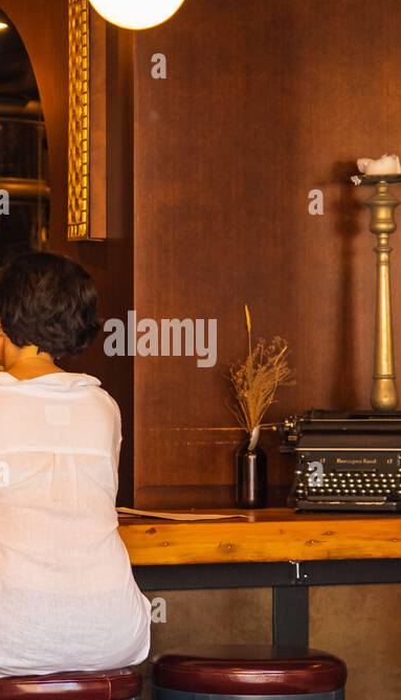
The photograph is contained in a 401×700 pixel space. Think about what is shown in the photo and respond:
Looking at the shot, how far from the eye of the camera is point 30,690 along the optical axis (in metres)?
3.30

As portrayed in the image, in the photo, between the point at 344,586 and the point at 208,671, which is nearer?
the point at 208,671

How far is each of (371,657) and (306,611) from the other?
0.22 metres

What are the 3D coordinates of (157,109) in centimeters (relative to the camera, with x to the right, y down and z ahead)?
(-12, -65, 487)

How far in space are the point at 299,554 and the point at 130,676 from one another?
911mm

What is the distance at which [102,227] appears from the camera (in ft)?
16.2

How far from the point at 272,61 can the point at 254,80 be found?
76 mm

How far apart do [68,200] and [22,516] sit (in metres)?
1.85

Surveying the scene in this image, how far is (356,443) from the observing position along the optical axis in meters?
4.49

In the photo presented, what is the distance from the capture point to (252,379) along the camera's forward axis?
4.82m

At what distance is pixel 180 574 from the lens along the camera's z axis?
417 cm

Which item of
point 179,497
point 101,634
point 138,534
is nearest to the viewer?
point 101,634

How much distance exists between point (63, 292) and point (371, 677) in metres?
1.35

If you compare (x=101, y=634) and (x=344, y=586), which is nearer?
(x=101, y=634)

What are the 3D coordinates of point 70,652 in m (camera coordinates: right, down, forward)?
(-0.24, 0.57, 3.37)

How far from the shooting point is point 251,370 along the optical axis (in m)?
4.84

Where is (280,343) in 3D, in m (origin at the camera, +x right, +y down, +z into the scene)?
(0.22, -0.02, 4.99)

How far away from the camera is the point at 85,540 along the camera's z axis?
343 centimetres

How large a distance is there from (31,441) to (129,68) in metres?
1.72

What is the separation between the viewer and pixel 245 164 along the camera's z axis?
4.98 metres

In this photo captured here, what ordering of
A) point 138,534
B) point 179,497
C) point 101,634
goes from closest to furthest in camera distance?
point 101,634
point 138,534
point 179,497

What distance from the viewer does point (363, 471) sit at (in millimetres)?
4450
